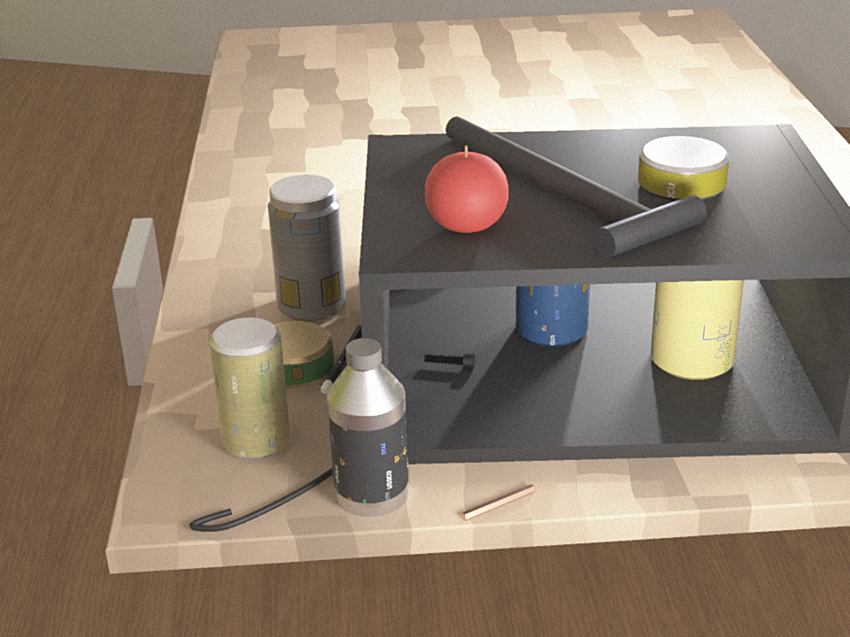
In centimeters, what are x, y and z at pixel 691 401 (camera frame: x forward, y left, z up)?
(126.0, -26.1, -8.1)

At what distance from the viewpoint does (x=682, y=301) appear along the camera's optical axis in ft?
4.096

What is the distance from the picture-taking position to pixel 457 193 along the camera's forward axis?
1126 mm

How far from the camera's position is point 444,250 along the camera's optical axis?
1.140 m

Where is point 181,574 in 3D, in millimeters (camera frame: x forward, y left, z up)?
(2444, 463, -488)

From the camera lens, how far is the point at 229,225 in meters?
1.665

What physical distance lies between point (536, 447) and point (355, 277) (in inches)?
16.44

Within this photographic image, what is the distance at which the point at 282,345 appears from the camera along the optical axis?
1.333 meters

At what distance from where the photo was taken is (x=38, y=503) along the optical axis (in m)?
2.643

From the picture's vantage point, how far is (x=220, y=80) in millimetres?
2144

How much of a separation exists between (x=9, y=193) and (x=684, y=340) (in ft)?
10.388

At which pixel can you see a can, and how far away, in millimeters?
(250, 387), 1176 millimeters

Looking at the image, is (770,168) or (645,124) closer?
(770,168)

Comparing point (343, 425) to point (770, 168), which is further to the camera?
point (770, 168)

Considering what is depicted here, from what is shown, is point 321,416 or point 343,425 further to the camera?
point 321,416

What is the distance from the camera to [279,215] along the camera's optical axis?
1382 mm

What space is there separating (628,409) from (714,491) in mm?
129

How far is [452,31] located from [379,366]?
4.508 ft
